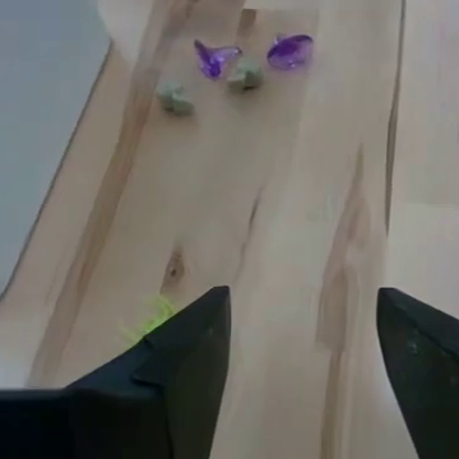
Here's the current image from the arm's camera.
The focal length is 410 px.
Wider than 0.3in? I mean the tiny purple trinket at (291,51). Yes or no?
Yes
From the camera, how far is the tiny purple trinket at (291,51)?
About 8in
